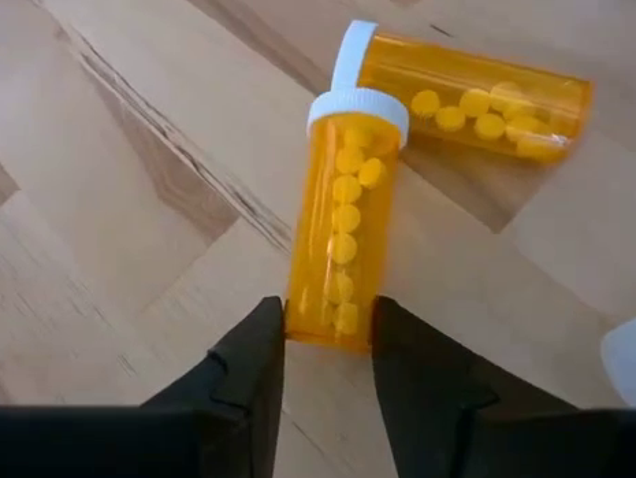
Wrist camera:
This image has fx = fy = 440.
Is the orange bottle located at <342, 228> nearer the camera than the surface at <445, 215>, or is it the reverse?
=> The orange bottle located at <342, 228>.
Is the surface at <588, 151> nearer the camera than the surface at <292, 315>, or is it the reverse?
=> The surface at <292, 315>.
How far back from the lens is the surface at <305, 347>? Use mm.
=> 116 millimeters.
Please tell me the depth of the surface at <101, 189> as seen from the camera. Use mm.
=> 137 millimeters.
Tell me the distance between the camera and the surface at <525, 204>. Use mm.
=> 124 millimeters.
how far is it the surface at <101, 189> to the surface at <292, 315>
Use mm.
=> 79 millimeters.
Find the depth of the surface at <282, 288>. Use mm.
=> 121 millimeters.
